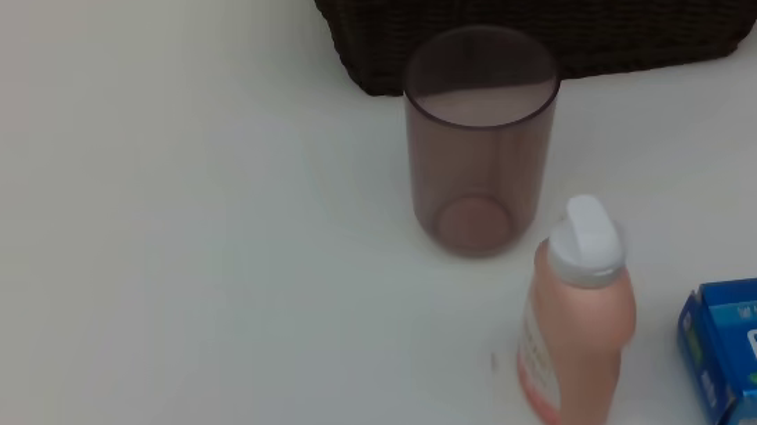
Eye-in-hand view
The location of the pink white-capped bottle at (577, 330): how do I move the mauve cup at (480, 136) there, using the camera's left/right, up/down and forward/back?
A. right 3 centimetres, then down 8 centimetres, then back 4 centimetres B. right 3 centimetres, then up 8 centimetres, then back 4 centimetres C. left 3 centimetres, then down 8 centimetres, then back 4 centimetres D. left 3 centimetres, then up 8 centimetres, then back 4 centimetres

A. right 3 centimetres, then down 8 centimetres, then back 4 centimetres

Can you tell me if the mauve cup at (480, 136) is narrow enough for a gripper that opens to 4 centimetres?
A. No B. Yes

A. No

